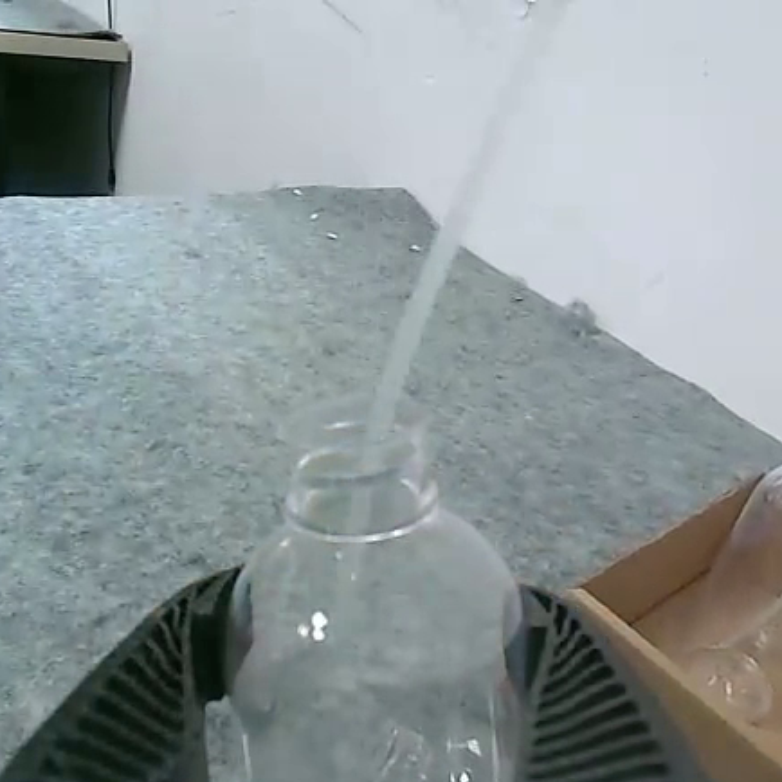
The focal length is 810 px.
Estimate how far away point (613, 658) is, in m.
0.10
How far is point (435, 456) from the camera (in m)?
0.42
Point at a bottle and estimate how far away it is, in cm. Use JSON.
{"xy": [373, 613], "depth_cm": 11.0}
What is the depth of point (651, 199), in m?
0.58
